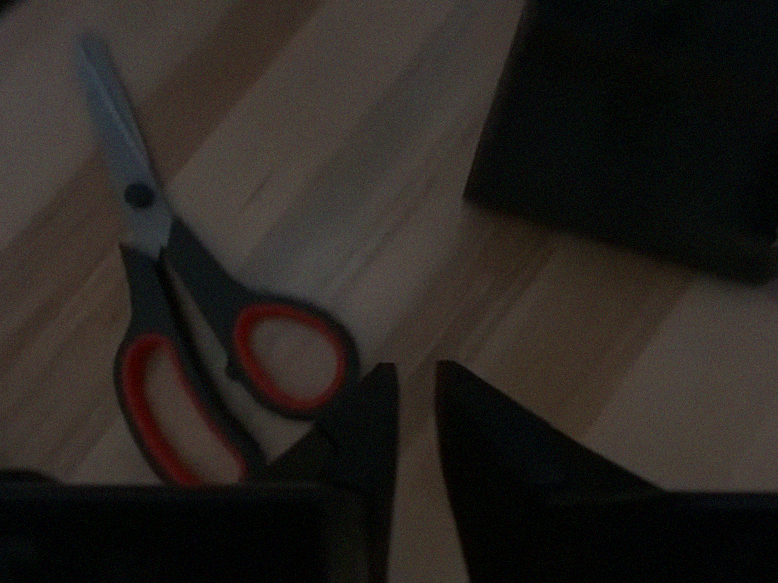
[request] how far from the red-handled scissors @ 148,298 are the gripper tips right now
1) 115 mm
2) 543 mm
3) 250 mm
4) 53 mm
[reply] 1)
